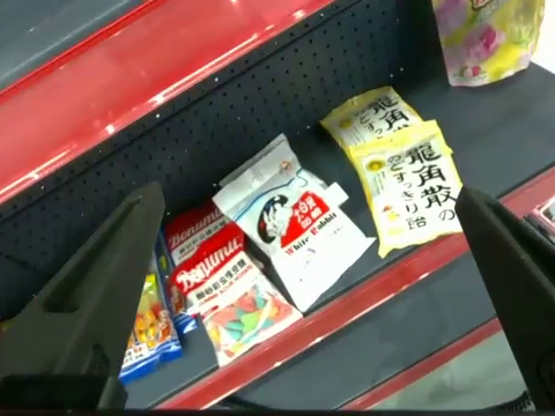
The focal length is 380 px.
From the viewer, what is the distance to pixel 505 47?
55.4 cm

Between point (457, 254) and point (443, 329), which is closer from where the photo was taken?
point (457, 254)

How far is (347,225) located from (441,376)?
1.848 ft

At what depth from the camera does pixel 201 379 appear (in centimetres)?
49.9

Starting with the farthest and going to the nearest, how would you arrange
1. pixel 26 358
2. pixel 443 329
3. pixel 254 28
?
1. pixel 443 329
2. pixel 254 28
3. pixel 26 358

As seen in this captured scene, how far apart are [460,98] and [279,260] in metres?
0.387

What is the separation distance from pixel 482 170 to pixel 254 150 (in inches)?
13.78

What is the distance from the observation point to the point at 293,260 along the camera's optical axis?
50.8cm

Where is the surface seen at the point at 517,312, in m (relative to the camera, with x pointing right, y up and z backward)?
(0.060, -0.026, -0.093)

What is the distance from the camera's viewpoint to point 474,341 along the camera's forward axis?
0.789m

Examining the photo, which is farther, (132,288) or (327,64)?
(327,64)

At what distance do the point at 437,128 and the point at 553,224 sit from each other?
43.7cm

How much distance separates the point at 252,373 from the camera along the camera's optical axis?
19.98 inches

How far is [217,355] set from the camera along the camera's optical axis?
0.498 meters

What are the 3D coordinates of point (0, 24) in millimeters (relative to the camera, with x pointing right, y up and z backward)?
(-158, 105, -221)

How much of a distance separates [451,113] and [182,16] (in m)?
0.526

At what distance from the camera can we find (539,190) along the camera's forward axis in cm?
50.1

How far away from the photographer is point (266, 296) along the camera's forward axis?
0.504m

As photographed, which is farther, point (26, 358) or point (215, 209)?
point (215, 209)

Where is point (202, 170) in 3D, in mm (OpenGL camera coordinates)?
(-122, 61, -631)

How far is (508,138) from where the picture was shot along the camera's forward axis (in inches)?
21.10

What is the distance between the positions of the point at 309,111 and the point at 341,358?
53.4 centimetres

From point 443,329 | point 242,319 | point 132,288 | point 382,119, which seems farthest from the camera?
point 443,329
